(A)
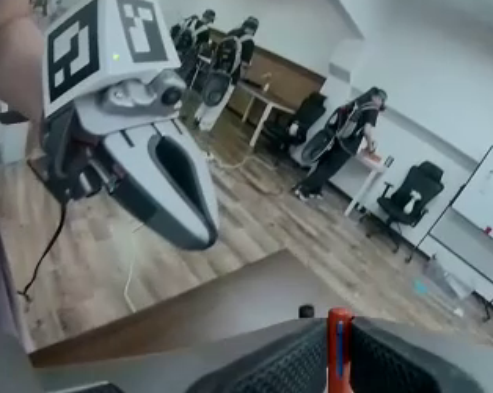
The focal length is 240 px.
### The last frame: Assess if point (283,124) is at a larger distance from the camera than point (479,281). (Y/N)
Y

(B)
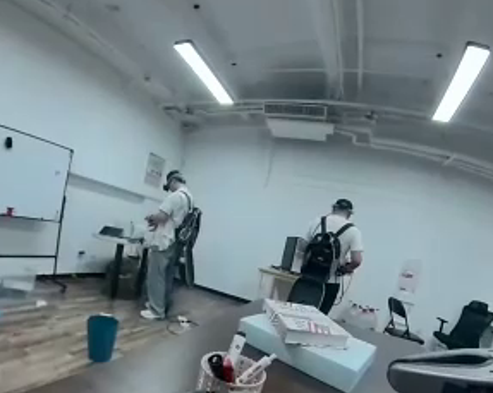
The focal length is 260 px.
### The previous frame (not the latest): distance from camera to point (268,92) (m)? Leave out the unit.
3.95

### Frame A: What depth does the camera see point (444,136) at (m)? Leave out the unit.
2.13

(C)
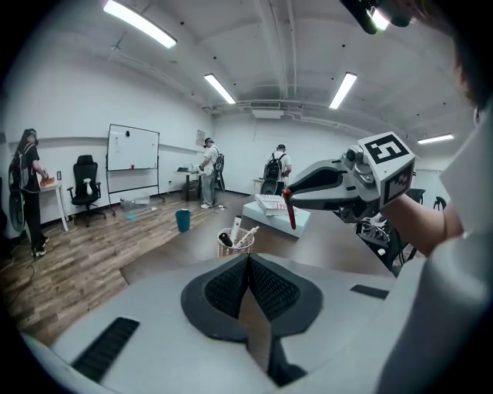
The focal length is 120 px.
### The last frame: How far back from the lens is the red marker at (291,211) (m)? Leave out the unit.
0.20

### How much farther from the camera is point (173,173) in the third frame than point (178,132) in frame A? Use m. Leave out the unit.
2.89

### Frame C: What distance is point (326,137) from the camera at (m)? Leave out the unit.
3.11

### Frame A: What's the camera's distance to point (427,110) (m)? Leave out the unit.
2.26

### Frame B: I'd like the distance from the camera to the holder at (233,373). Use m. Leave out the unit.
0.25

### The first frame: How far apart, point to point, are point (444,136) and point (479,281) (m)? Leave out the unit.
1.93

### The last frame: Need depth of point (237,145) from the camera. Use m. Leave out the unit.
4.10

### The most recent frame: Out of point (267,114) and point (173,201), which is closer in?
point (173,201)

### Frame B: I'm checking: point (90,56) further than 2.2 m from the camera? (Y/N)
Y

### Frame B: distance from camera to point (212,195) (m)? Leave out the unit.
4.69

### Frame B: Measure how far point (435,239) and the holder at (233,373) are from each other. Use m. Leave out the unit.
4.19

